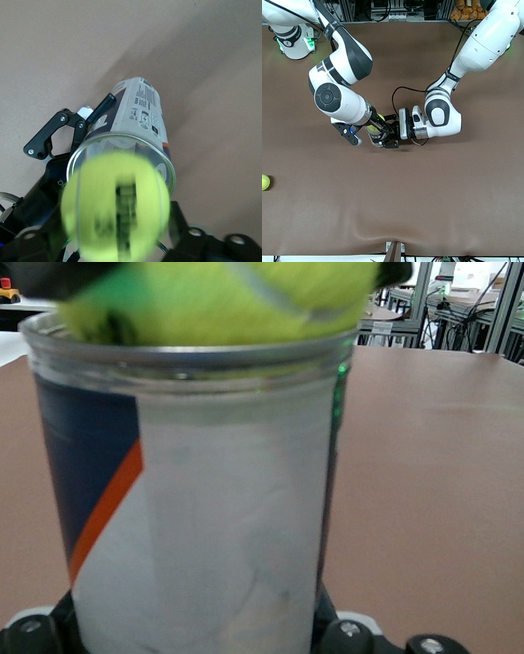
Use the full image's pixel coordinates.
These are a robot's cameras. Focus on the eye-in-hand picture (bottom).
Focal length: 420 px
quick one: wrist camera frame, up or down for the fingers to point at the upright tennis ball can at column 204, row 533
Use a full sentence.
In the camera picture, the jaws need to travel toward the upright tennis ball can at column 204, row 533 by going up.
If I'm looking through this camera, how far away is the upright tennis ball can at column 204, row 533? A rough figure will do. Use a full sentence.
In camera coordinates, the upright tennis ball can at column 204, row 533 has a depth of 8 centimeters.
